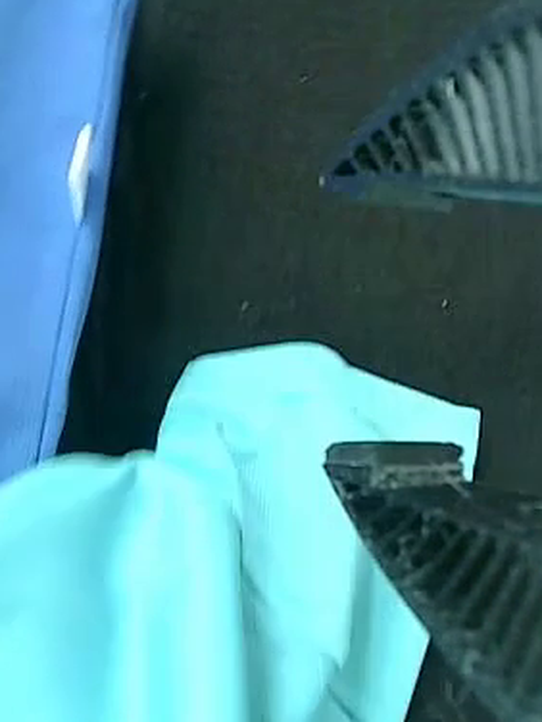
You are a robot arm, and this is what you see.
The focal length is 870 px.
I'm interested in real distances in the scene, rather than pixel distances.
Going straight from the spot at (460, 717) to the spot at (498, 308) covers 127 mm.
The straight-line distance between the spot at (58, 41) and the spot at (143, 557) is 126 mm.
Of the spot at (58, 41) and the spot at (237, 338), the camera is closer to the spot at (58, 41).
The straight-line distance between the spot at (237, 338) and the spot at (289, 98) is 78 mm.
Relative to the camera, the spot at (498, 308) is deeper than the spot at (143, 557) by 88 mm.
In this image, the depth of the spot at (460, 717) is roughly 263 mm.
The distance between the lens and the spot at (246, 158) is 274 mm.
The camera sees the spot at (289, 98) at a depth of 280 mm.
